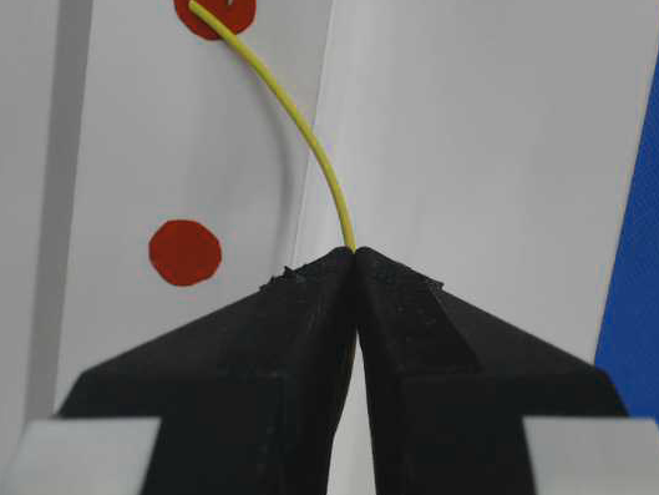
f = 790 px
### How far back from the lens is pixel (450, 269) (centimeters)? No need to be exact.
About 21 centimeters

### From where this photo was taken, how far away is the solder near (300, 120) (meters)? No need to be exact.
About 0.18 meters

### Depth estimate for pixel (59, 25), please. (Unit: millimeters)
About 193 millimeters

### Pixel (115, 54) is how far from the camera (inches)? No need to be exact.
About 7 inches

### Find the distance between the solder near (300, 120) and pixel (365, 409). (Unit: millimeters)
About 87 millimeters

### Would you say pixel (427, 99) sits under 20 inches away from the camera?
Yes

